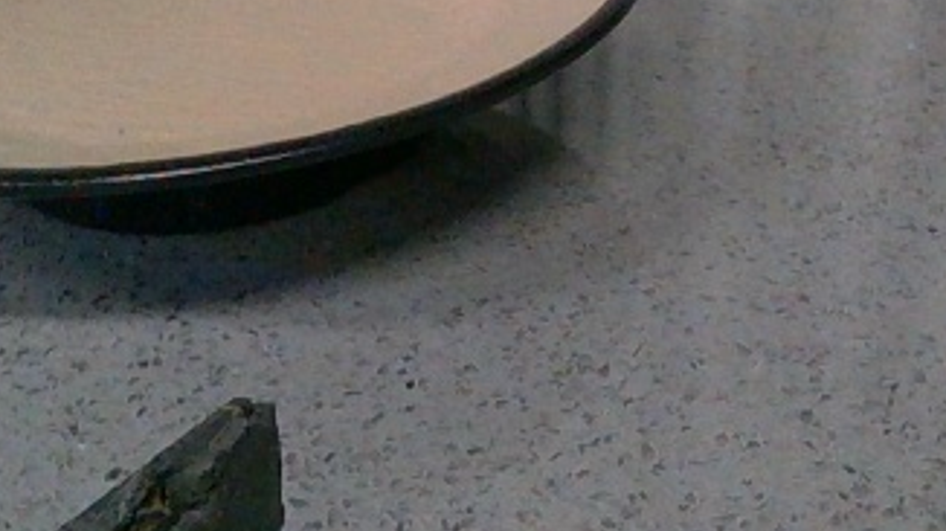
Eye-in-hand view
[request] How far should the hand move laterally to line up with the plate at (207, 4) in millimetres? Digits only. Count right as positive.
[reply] -124
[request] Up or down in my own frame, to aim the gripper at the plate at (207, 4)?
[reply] down
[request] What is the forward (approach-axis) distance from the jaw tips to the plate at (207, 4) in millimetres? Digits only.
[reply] 218
